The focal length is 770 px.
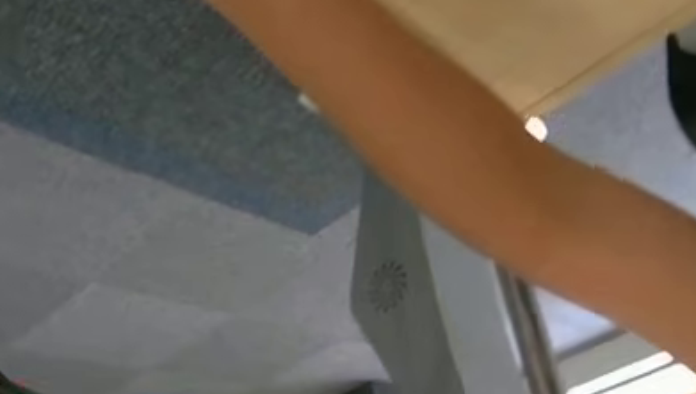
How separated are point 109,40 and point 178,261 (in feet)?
2.92

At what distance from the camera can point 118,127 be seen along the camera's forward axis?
1.73 metres

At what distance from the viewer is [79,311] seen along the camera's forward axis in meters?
2.43

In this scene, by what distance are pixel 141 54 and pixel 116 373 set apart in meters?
1.70

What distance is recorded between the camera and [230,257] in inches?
90.19

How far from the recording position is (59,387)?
2.92 m

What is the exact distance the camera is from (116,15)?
1.47 m

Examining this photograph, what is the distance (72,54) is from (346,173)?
2.418 feet

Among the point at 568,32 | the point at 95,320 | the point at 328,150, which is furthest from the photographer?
the point at 95,320

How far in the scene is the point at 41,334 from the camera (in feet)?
8.32

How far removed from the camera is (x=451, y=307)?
1.33m

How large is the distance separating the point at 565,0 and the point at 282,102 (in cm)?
127.0

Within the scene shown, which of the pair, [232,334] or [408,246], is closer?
[408,246]

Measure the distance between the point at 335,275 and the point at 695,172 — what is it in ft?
3.91

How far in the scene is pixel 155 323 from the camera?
2.61 meters

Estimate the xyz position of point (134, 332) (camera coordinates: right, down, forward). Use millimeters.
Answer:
(-711, 460, 2633)

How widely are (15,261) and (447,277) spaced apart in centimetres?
130.3

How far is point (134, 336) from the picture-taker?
265.1cm

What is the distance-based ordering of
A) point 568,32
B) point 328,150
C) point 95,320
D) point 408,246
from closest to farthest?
point 568,32 → point 408,246 → point 328,150 → point 95,320

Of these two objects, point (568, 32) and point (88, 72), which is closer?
point (568, 32)

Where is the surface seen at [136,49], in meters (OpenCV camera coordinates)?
(-0.395, -0.273, 1.551)

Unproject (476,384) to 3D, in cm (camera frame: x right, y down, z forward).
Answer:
(21.6, 31.4, 125.0)
